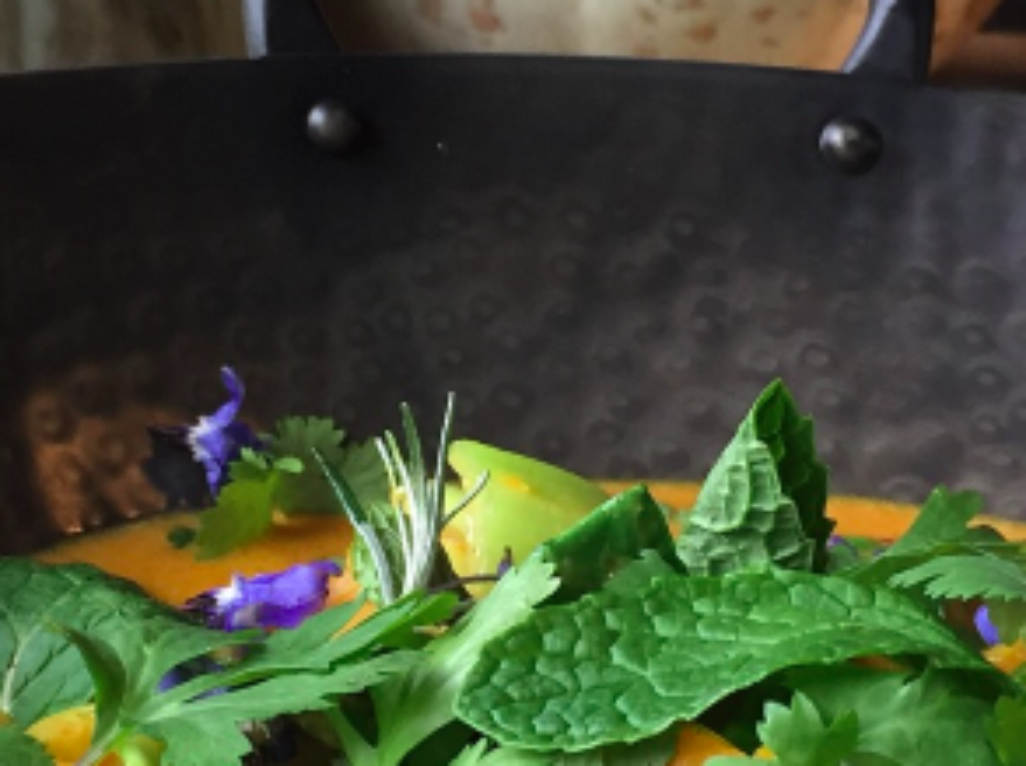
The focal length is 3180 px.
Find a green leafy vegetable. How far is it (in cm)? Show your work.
Location: (684, 648)
Edge pixels: (460, 697), (936, 620)
Span in pixels = √((936 - 460)² + (697 - 620)²) = 482 px
Physical span ≈ 5.7 cm
Distance from the camera = focal length × physical span / span in pixels = 3180 × 5.7 / 482 = 37.6 cm
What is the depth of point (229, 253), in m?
0.511
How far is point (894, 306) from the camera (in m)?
0.519
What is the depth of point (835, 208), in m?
0.520
